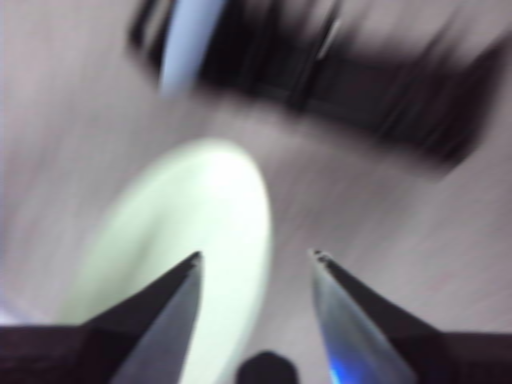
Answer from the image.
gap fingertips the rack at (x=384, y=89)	36.2 centimetres
